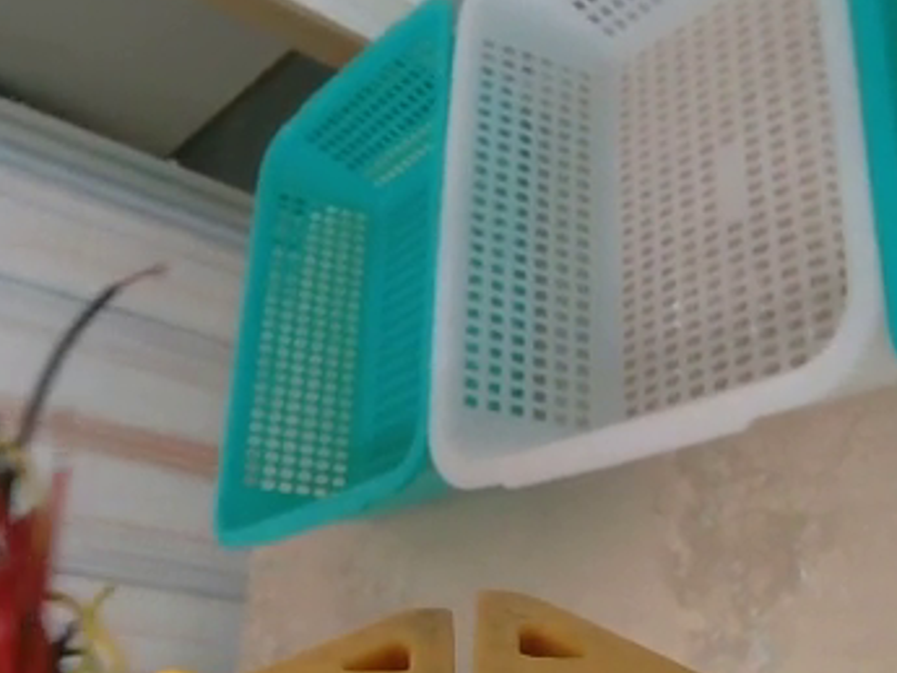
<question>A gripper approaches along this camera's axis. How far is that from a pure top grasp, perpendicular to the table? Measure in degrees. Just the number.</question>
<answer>57</answer>
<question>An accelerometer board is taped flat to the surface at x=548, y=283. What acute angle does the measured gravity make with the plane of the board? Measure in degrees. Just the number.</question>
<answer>15</answer>
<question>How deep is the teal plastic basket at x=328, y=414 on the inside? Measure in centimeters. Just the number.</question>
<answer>10.1</answer>
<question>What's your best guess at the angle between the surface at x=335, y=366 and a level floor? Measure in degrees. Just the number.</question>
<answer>79</answer>
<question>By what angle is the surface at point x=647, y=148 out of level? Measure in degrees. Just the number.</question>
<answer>0</answer>
